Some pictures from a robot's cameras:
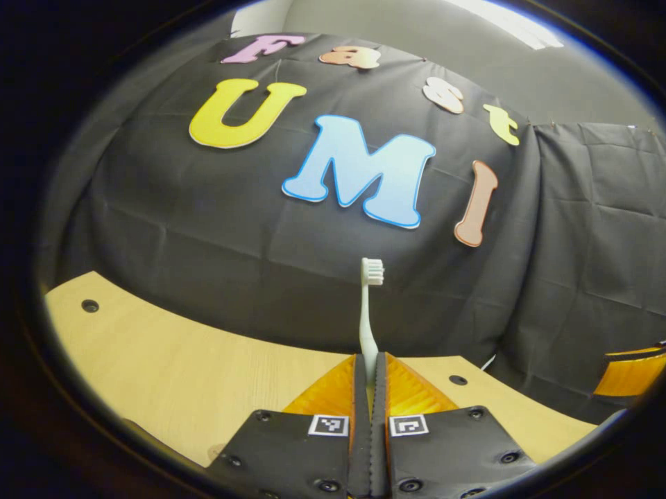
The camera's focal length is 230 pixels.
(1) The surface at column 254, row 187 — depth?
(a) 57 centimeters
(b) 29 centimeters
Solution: a
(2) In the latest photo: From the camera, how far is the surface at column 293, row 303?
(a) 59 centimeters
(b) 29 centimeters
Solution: a
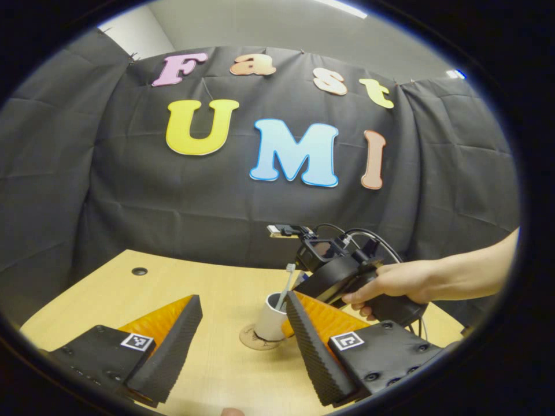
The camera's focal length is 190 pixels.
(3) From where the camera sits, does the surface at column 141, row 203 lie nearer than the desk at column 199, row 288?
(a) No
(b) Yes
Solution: a
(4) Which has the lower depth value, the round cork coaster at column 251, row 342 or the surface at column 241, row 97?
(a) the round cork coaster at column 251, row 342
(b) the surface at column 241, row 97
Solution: a
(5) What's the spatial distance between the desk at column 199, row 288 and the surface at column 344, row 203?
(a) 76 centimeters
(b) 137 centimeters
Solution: a
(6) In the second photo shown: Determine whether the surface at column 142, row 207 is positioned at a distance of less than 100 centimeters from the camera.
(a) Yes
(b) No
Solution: a
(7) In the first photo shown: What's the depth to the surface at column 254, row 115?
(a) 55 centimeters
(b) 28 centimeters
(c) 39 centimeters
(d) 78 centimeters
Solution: a
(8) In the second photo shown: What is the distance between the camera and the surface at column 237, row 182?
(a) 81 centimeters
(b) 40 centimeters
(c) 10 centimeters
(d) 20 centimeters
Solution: a
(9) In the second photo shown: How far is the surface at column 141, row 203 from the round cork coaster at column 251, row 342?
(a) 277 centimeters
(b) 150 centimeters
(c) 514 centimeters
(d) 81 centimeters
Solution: d
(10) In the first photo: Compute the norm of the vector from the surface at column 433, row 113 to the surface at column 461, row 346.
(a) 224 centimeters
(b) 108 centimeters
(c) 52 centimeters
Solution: b
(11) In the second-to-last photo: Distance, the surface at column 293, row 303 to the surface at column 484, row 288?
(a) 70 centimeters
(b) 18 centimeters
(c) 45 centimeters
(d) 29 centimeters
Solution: a
